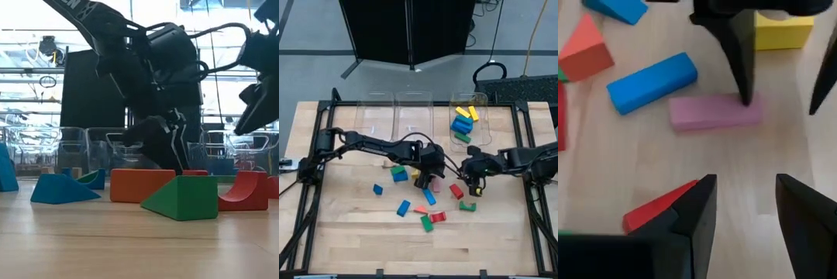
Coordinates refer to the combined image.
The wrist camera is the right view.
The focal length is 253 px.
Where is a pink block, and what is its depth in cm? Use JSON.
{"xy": [714, 111], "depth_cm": 20.8}
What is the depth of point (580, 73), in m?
0.219
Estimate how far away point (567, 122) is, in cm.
20.7
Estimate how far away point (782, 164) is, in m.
0.202
